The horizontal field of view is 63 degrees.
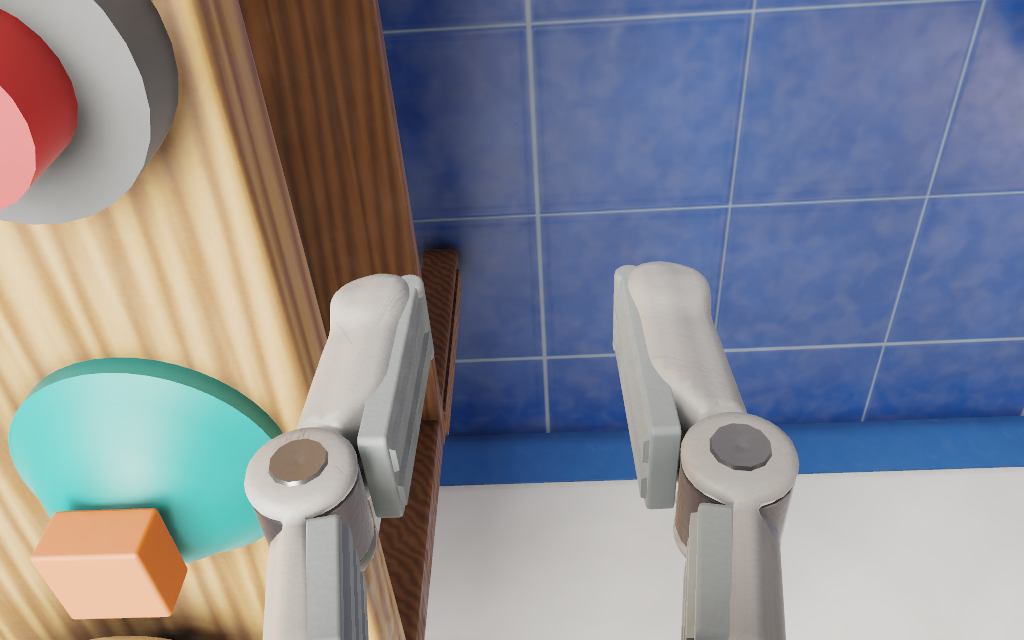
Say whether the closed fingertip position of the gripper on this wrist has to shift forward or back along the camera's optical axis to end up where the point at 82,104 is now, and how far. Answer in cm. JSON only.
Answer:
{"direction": "forward", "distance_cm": 13.9}

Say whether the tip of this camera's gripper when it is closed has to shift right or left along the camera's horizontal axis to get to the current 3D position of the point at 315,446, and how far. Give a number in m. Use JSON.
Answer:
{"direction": "left", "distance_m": 0.024}

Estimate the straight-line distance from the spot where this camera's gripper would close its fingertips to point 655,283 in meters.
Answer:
0.02

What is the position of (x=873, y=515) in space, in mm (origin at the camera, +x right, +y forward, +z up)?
(621, 1429, -336)

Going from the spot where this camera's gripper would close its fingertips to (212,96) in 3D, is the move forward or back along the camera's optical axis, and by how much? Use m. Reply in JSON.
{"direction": "forward", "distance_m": 0.168}

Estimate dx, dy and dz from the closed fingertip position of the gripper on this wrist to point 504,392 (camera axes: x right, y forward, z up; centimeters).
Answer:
(-1.5, 143.1, -13.0)

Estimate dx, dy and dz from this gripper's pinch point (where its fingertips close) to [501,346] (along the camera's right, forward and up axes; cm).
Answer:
(-2.0, 136.0, -4.2)

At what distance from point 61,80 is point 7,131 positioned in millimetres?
26

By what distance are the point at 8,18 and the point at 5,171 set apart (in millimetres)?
44

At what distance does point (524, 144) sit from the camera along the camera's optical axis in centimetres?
123.1

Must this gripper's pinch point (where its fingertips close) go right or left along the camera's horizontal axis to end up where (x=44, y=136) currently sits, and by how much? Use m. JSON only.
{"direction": "left", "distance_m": 0.137}

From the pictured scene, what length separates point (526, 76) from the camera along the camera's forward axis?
1.17m

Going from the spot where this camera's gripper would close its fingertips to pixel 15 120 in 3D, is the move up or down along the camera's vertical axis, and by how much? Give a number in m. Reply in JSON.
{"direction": "up", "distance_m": 0.060}

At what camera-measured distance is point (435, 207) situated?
130.0 centimetres

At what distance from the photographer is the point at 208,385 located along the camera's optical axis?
36.6 centimetres

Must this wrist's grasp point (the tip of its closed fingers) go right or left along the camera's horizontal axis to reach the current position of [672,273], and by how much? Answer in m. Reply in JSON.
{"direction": "right", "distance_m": 0.022}

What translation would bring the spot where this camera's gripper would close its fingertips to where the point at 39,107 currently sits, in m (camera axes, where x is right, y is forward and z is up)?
(-0.136, 0.118, 0.066)

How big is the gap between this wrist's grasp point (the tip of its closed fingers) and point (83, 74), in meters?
0.20

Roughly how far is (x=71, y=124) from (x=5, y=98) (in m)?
0.03

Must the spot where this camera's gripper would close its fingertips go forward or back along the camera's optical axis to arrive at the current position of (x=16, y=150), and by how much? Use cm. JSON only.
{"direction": "forward", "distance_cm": 11.7}
